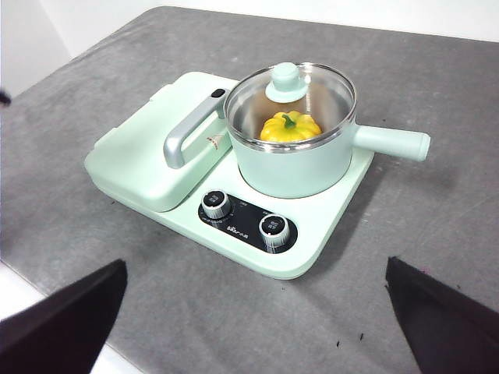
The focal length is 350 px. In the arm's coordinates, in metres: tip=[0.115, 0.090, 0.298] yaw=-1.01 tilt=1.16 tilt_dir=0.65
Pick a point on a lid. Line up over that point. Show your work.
Lid: at (290, 97)
Where the gripper would land: below the picture
Offset right in the picture ≈ 0.016 m
Offset up in the picture ≈ 0.289 m
Picture right, in the arm's axes = (cos(yaw), sin(yaw)) = (cos(-1.01), sin(-1.01)) = (0.532, -0.847)
Picture up, in the arm's axes = (-sin(yaw), cos(yaw)) = (0.847, 0.532)
Move = offset right * picture right + offset up * picture up = 0.016 * (0.532, -0.847) + 0.289 * (0.847, 0.532) = (0.253, 0.140) m
New position = tip + move = (0.115, 0.090) + (0.253, 0.140) = (0.368, 0.230) m
Distance to move = sqrt(0.253^2 + 0.140^2) = 0.289 m
Lined up to begin with (within 0.02 m)? 0.289 >= 0.02, so no
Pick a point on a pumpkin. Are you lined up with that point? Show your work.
Pumpkin: at (290, 127)
Where the gripper would land: below the picture
Offset right in the picture ≈ 0.010 m
Offset up in the picture ≈ 0.300 m
Picture right, in the arm's axes = (cos(yaw), sin(yaw)) = (cos(-1.01), sin(-1.01)) = (0.532, -0.847)
Picture up, in the arm's axes = (-sin(yaw), cos(yaw)) = (0.847, 0.532)
Move = offset right * picture right + offset up * picture up = 0.010 * (0.532, -0.847) + 0.300 * (0.847, 0.532) = (0.259, 0.151) m
New position = tip + move = (0.115, 0.090) + (0.259, 0.151) = (0.374, 0.241) m
Distance to move = sqrt(0.259^2 + 0.151^2) = 0.300 m
Lined up (within 0.02 m)? 0.300 >= 0.02, so no
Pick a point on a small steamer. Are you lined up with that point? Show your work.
Small steamer: at (292, 167)
Where the gripper would land: below the picture
Offset right in the picture ≈ 0.008 m
Offset up in the picture ≈ 0.229 m
Picture right, in the arm's axes = (cos(yaw), sin(yaw)) = (cos(-1.01), sin(-1.01)) = (0.532, -0.847)
Picture up, in the arm's axes = (-sin(yaw), cos(yaw)) = (0.847, 0.532)
Move = offset right * picture right + offset up * picture up = 0.008 * (0.532, -0.847) + 0.229 * (0.847, 0.532) = (0.198, 0.115) m
New position = tip + move = (0.115, 0.090) + (0.198, 0.115) = (0.313, 0.205) m
Distance to move = sqrt(0.198^2 + 0.115^2) = 0.229 m
Lined up (within 0.02 m)? 0.229 >= 0.02, so no
